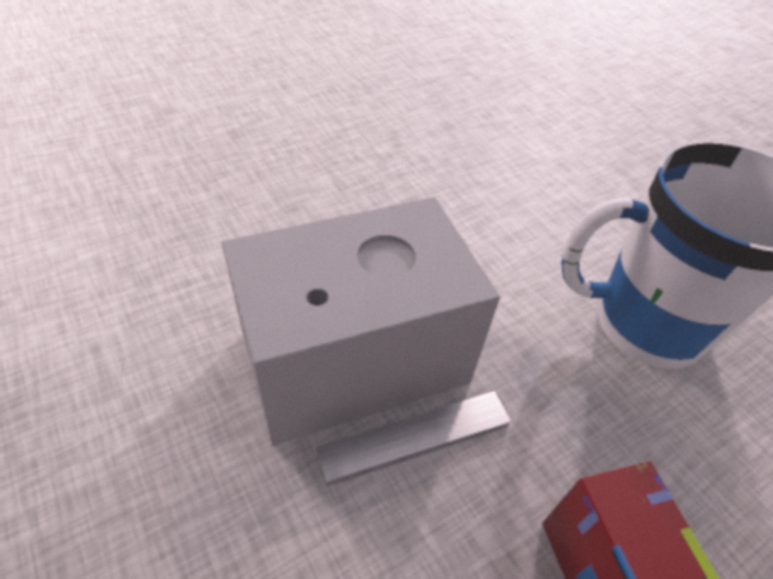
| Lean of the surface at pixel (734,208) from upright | 4 degrees |
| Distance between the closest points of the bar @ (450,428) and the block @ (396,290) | 10 mm |
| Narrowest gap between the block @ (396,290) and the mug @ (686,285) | 62 mm |
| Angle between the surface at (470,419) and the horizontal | 0 degrees |
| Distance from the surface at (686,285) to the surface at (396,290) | 141 mm |
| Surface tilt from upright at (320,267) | 90 degrees |
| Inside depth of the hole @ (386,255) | 3 mm |
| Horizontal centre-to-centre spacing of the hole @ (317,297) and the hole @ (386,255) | 40 mm |
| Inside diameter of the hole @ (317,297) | 10 mm |
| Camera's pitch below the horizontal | 50 degrees |
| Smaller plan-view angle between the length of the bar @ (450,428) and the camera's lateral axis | 20 degrees |
